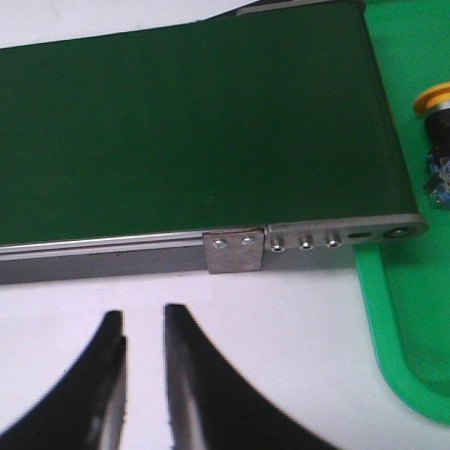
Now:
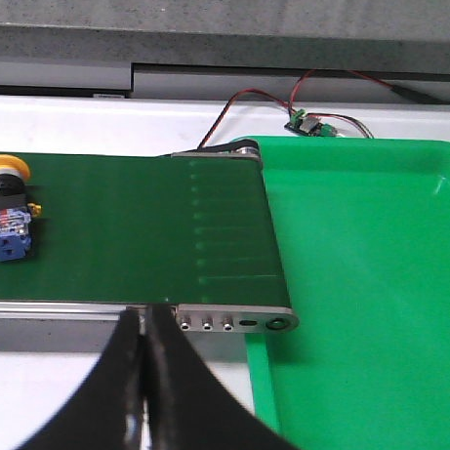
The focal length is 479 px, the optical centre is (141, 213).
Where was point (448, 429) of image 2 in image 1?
out of view
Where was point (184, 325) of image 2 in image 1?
[277, 248]
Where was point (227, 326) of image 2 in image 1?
[333, 243]
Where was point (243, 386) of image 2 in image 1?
[352, 295]
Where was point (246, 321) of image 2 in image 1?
[357, 234]
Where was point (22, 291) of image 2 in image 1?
[80, 227]
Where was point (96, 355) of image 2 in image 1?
[174, 274]
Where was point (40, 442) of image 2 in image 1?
on the gripper
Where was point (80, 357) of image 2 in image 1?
[157, 279]
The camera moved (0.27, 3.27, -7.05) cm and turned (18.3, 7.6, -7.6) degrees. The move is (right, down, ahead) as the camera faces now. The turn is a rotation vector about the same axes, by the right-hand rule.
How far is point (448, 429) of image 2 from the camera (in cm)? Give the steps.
In image 1: out of view, so can't triangulate
Depth ≈ 32.5 cm
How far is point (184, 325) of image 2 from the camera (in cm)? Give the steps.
In image 1: (277, 248)
Lens distortion: small
Without the rotation = (277, 248) rotated by (-18.3, -7.6, 7.6) degrees = (202, 423)
Disparity in y = 423 - 325 = 98 px
Pixels from centre = 423 - 213 = 210 px
Depth = (focal length × move down - pixels from centre × move ahead) / disparity = (479 × 3.27 - 210 × (-7.05)) / 98 = (1566.33 - (-1480.5)) / 98 = 3046.83 / 98 = 31.1 cm
